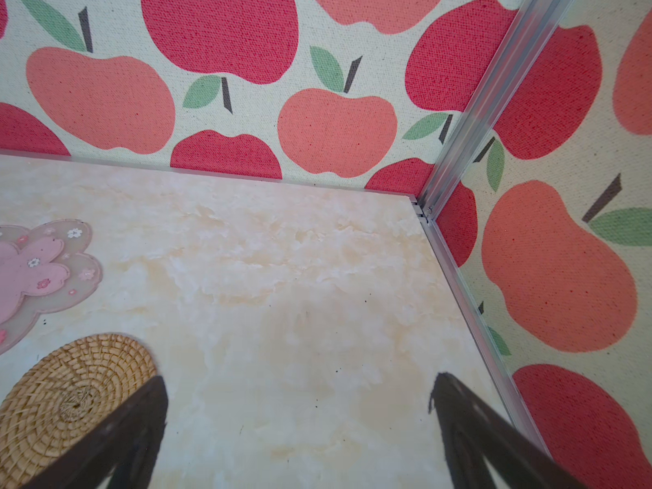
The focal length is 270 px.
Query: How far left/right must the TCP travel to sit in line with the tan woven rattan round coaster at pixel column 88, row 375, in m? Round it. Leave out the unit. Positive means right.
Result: -0.17
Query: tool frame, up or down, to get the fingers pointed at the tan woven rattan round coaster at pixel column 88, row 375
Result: down
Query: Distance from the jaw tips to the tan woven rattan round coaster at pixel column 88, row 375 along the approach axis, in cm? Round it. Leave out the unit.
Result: 9
